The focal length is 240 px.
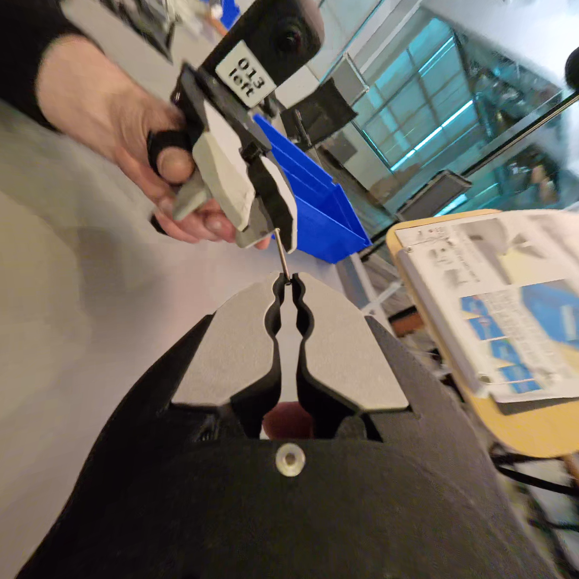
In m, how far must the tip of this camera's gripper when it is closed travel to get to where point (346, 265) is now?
0.542

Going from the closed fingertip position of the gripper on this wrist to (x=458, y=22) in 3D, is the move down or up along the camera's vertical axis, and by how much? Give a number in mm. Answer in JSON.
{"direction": "up", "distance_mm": 3481}

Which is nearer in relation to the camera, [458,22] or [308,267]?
[308,267]

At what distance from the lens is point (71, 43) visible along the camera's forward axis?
19.6cm

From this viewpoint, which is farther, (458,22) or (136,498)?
(458,22)

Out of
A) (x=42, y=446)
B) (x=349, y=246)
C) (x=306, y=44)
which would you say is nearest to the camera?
(x=42, y=446)

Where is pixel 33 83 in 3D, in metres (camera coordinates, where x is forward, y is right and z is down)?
(0.194, -0.205, -0.165)

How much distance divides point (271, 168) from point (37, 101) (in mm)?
204

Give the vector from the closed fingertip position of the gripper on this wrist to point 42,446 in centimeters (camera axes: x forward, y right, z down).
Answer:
(0.3, -15.1, 10.3)

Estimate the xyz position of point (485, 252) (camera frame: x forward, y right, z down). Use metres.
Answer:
(0.377, 0.303, -0.057)

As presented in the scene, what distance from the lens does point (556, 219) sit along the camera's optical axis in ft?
1.396

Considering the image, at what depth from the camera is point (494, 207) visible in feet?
15.002

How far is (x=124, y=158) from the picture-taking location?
20.5 cm

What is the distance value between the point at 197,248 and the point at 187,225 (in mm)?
118

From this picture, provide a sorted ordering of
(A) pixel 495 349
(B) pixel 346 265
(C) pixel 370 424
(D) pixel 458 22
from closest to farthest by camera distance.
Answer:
(C) pixel 370 424 → (A) pixel 495 349 → (B) pixel 346 265 → (D) pixel 458 22

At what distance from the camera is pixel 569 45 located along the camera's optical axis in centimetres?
227.1

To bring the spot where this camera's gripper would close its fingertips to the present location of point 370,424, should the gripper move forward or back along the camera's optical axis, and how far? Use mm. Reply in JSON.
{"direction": "back", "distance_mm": 84}

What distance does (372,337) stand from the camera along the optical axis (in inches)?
3.37

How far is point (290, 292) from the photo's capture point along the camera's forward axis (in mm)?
415

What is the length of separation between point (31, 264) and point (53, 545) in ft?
0.742

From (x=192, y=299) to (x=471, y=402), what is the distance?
334 millimetres

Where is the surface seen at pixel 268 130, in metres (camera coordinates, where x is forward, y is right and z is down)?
(0.481, -0.042, -0.315)

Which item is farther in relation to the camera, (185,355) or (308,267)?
(308,267)

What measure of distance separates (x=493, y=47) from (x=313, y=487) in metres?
4.640

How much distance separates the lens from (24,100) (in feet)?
0.661

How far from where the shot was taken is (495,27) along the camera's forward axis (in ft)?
9.249

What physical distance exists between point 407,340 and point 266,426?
10.706ft
